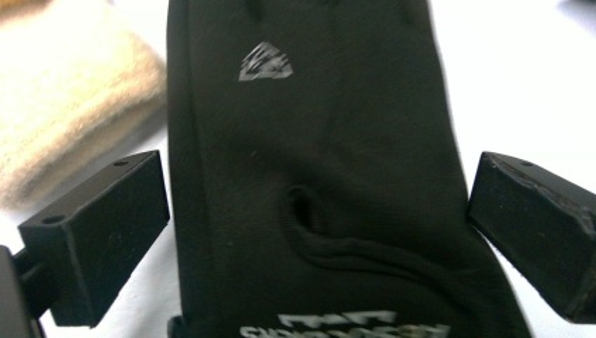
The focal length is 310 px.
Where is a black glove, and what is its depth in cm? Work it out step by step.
Position in the image: (316, 106)
Opposite edges: (170, 168), (461, 168)
Size in the image = 461 - 170 = 291 px
Physical size ~ 9.7 cm
Depth = focal length * physical size / size in the image = 310 * 9.7 / 291 = 10.3 cm
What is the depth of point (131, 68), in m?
0.106
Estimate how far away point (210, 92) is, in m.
0.109
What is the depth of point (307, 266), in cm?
9.0
